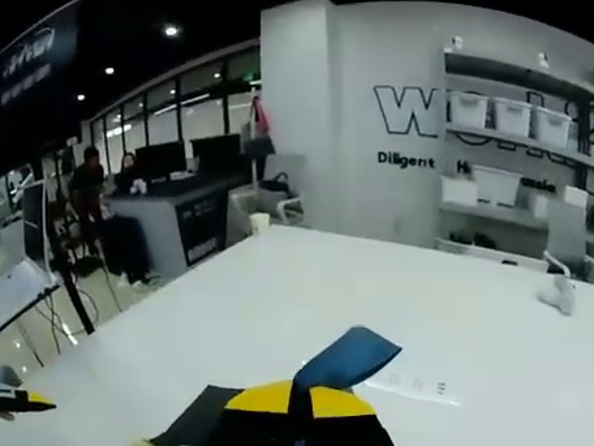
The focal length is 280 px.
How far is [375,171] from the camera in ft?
8.149

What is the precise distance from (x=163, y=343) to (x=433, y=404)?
51.3 centimetres

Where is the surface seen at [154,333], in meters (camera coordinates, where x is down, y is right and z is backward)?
(0.230, -0.311, -0.505)

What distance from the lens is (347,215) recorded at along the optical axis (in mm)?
2724

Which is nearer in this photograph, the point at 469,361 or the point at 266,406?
the point at 266,406

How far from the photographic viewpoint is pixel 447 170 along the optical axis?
7.121 feet

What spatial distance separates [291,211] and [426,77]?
171.8cm

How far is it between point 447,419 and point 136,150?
2.985 meters

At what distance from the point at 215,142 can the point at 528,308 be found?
140.44 inches

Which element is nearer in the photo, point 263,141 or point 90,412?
point 90,412

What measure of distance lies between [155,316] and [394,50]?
104.20 inches

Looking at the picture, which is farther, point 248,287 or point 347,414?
point 248,287

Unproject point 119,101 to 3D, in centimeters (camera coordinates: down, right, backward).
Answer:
(-250.3, -341.5, -419.0)

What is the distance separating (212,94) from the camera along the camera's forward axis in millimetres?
3581

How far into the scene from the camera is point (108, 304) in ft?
6.182

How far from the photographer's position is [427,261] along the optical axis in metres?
0.796

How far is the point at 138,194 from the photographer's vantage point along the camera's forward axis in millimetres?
2261

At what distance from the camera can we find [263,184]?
2384mm

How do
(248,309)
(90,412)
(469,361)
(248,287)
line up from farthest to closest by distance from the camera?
(248,287), (248,309), (469,361), (90,412)

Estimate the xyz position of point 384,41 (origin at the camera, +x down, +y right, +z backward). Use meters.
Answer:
(-1.713, 0.795, -2.060)

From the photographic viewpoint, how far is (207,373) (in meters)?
0.408

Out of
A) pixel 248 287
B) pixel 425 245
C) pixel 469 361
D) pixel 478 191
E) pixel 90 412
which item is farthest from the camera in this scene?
pixel 425 245

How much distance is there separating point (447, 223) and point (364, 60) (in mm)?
1678
